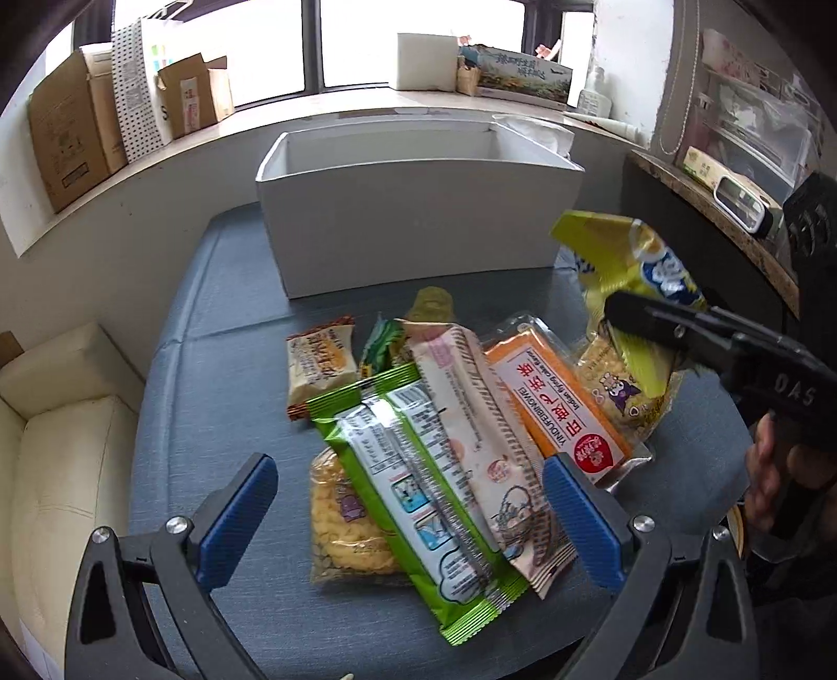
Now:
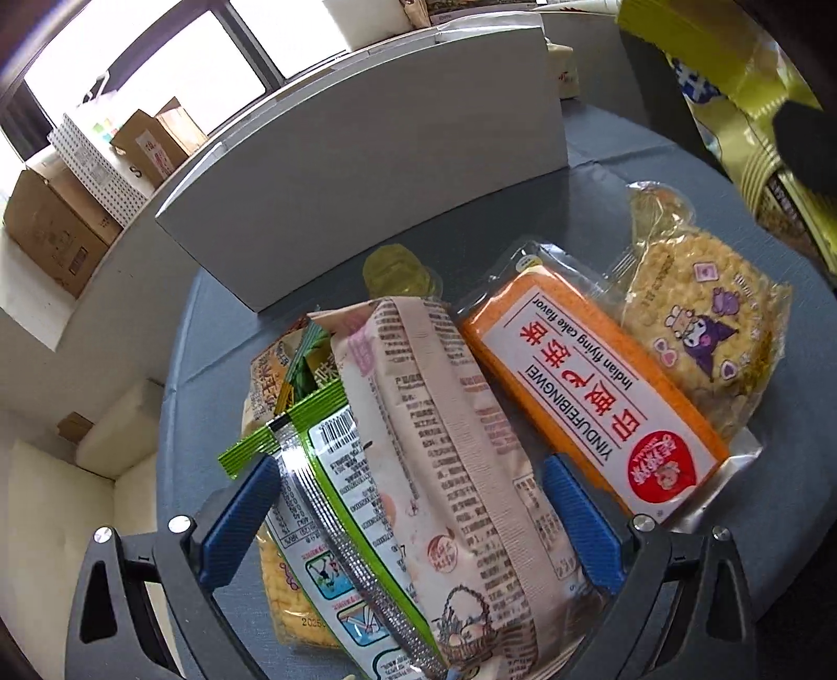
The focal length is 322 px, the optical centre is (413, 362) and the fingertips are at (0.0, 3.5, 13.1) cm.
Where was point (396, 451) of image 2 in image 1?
[466, 413]
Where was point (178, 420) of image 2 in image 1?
[182, 371]
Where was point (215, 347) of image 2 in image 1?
[236, 314]
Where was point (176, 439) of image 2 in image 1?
[178, 389]
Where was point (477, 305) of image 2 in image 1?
[487, 345]
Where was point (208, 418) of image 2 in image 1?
[229, 376]
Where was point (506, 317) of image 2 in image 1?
[508, 356]
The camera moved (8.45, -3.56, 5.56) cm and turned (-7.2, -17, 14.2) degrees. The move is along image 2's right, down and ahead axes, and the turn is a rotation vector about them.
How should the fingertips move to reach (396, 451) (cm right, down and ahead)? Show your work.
Match in image 1: (466, 413)
Lens distortion: small
Without the rotation = (466, 413) rotated by (7.2, 17, -14.2) degrees = (578, 347)
Disparity in x = 578 - 396 = 182 px
Pixels from centre = 578 - 413 = 165 px
Depth = (focal length × move right - pixels from centre × move ahead) / disparity = (322 × 8.45 - 165 × 5.56) / 182 = (2720.9 - 917.4) / 182 = 1803.5 / 182 = 9.9 cm
Right of the camera = (x - centre x) × depth / focal length = (396 - 413) × 9.9 / 322 = -0.5 cm
Down from the camera = (y - centre y) × depth / focal length = (451 - 362) × 9.9 / 322 = 2.7 cm
From the fingertips = (right, down, depth) - fingertips = (-0.5, 2.7, 9.9) - (0.0, 3.5, 13.1) = (-0.5, -0.8, -3.2) cm
Would the fingertips close on that exact spot? maybe
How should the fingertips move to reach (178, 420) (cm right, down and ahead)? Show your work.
Match in image 1: (182, 371)
Lens distortion: too large to triangulate
Depth by eye ≈ 22.6 cm
Right of the camera ≈ -20.8 cm
Down from the camera ≈ 5.1 cm
From the fingertips = (right, down, depth) - fingertips = (-20.8, 5.1, 22.6) - (0.0, 3.5, 13.1) = (-20.8, 1.6, 9.5) cm
Would the fingertips close on that exact spot? no
